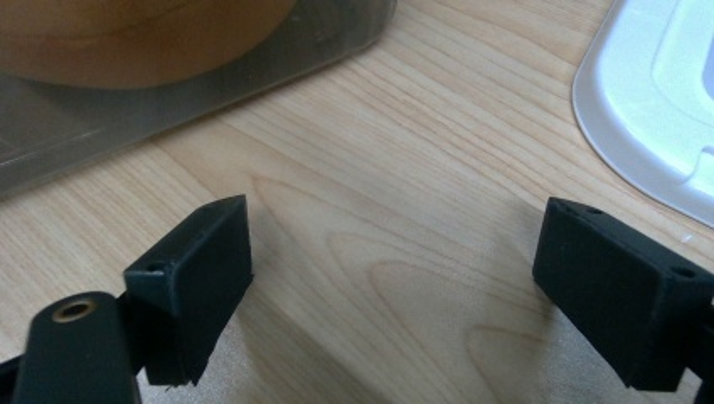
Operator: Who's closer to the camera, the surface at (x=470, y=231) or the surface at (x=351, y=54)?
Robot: The surface at (x=470, y=231).
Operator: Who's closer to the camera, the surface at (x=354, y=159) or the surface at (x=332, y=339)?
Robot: The surface at (x=332, y=339).
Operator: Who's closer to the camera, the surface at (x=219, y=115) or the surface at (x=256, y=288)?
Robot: The surface at (x=256, y=288).
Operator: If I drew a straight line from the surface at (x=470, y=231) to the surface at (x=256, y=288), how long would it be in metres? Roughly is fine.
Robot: 0.06 m.
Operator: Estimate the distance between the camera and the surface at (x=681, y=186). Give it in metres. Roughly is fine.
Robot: 0.10 m.
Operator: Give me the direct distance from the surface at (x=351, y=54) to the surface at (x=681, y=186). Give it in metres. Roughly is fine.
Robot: 0.11 m.
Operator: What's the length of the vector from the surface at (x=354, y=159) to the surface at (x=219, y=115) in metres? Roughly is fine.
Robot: 0.05 m.
